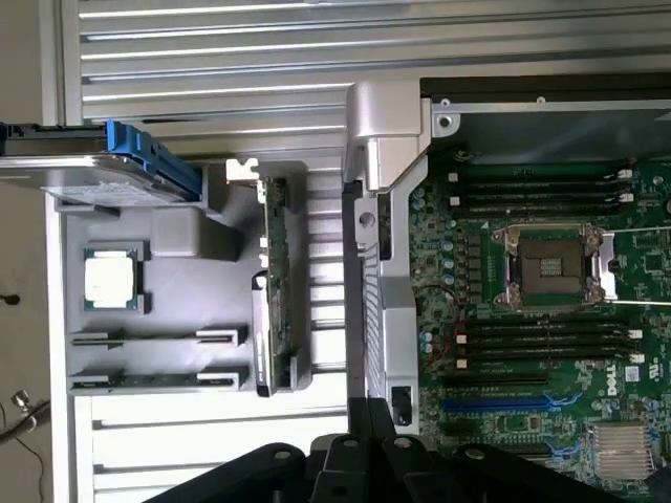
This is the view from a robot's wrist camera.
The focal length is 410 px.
The grey tray seen at (189, 358) is at a depth of 0.367 meters.
The segment joining the ram seen at (157, 379) and the square CPU chip seen at (112, 280) has a length of 0.096 meters.
distance from the open case seen at (383, 314) to the grey tray seen at (189, 358) is roughly 0.231 meters
